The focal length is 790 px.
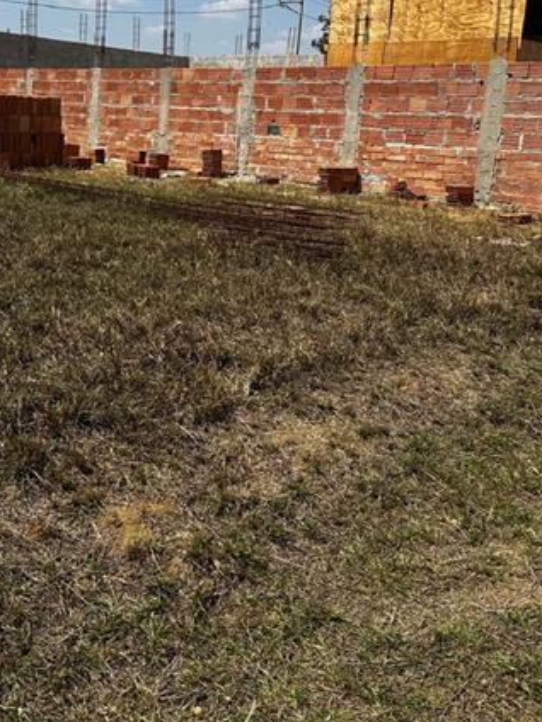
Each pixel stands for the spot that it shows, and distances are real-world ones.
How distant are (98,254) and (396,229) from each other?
3.29m

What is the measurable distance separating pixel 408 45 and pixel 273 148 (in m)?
9.93

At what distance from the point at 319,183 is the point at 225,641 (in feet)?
31.6

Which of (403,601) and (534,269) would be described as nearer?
(403,601)

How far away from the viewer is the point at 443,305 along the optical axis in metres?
4.86

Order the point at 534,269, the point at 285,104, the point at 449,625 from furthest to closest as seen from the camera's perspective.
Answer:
the point at 285,104 > the point at 534,269 > the point at 449,625

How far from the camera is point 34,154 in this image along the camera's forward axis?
12.8 metres

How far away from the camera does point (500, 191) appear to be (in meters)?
9.96

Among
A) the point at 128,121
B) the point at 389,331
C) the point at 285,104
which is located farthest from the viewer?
the point at 128,121

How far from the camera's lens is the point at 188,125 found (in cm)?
1315

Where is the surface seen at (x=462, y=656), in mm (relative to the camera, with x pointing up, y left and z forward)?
(-767, -495, 2240)

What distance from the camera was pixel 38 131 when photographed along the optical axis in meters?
12.9

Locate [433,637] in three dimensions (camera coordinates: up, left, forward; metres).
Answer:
(-0.74, -0.43, 2.30)

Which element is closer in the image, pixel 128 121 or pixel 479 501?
pixel 479 501

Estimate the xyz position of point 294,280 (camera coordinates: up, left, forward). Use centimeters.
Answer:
(54, -14, 514)

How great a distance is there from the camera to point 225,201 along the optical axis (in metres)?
9.25

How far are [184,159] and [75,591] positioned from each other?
11.8 m

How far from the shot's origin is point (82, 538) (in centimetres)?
246

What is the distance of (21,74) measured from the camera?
1621 centimetres

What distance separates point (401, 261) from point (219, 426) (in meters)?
3.19

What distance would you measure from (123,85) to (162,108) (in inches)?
47.8

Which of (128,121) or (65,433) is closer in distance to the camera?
(65,433)

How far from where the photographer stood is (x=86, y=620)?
218 centimetres
